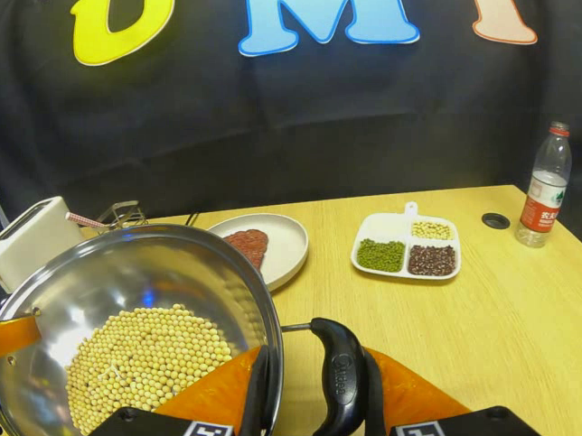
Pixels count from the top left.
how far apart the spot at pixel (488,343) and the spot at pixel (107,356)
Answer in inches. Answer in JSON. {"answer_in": 15.2}
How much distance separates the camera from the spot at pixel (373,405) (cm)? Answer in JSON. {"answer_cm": 7.8}
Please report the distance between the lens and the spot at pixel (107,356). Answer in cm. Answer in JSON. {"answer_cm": 18.7}
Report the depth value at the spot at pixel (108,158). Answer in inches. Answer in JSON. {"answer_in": 24.0}
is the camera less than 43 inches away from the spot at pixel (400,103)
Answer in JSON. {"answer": true}
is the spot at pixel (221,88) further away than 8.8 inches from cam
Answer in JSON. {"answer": true}
